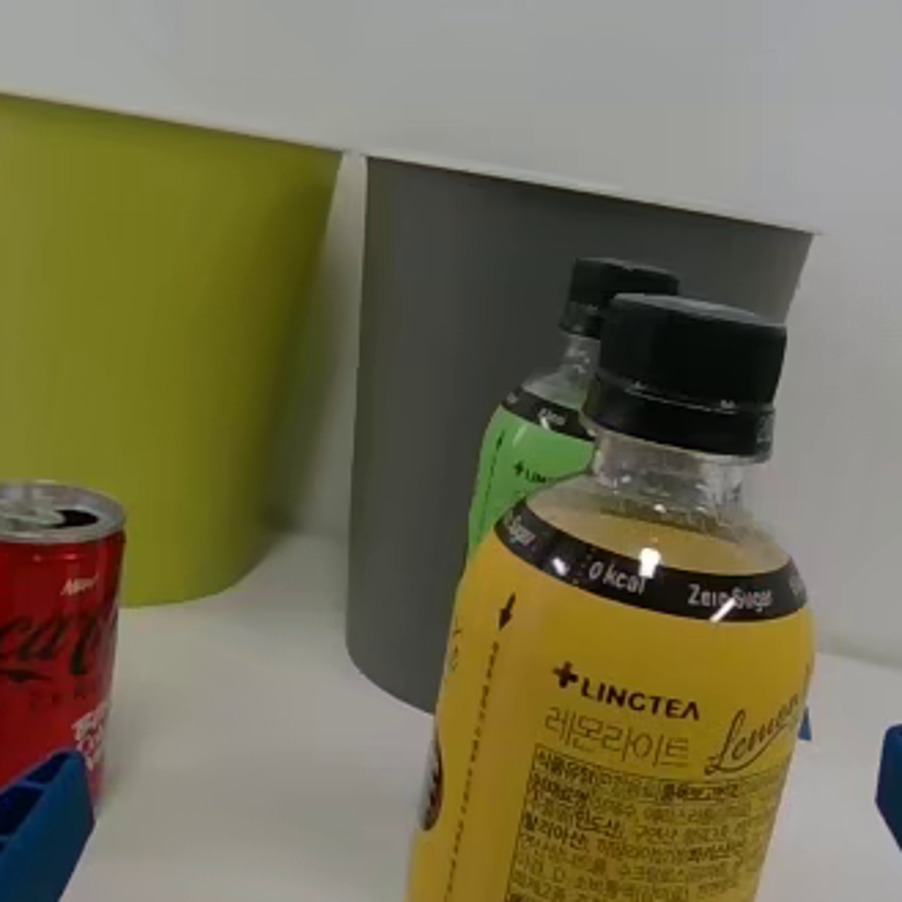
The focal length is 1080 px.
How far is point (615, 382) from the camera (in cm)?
17.3
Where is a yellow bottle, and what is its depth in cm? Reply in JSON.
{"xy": [604, 867], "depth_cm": 16.8}
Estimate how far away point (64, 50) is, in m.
0.603
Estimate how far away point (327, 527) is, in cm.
64.3
